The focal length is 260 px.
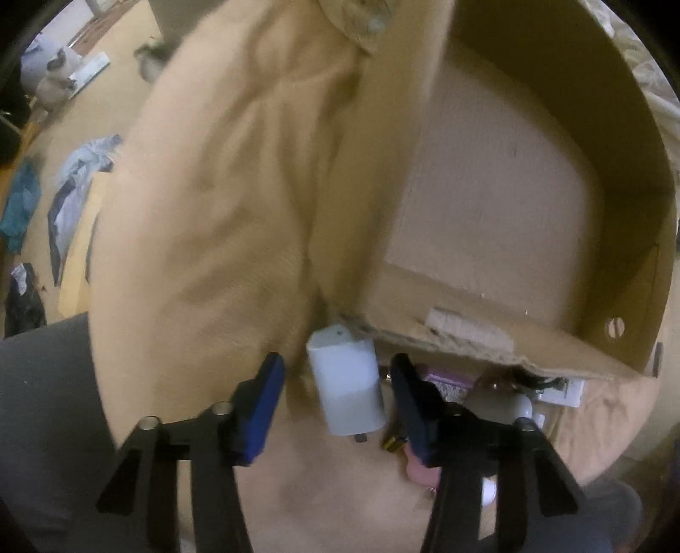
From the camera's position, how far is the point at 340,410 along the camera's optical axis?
0.328 ft

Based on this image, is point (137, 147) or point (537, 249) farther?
point (537, 249)

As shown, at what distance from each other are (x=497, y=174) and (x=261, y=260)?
15.4 cm

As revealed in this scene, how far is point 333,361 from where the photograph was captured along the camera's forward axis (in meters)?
0.100

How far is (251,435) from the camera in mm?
71

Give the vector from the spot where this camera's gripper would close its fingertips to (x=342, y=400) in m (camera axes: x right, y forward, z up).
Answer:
(0.002, -0.031, -0.010)

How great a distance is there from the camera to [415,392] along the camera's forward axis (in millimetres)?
88

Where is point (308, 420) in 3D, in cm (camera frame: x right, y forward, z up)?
(-1.5, 12.9, -7.1)

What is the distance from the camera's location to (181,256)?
120 mm

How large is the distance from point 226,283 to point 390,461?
14.3 cm

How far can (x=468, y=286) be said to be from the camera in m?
0.146

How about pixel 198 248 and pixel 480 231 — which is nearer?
pixel 198 248

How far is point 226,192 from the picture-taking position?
0.407 ft

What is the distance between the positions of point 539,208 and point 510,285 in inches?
2.57

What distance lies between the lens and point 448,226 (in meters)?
0.138

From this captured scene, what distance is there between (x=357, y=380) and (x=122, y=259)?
14.4 cm

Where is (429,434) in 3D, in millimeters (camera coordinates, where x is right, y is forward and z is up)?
(28, 68, -44)

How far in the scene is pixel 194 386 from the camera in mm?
119

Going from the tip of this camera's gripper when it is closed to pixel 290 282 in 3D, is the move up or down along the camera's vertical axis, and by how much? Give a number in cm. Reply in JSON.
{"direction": "up", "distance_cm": 3.8}

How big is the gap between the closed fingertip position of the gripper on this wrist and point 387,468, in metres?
0.085

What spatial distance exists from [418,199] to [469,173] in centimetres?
4.1

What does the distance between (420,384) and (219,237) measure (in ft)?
0.380

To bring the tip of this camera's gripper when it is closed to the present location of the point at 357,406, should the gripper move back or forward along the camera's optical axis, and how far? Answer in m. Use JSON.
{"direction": "back", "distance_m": 0.031}

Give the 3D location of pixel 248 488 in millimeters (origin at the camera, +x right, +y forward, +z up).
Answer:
(-55, 121, -124)

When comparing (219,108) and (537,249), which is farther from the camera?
(537,249)
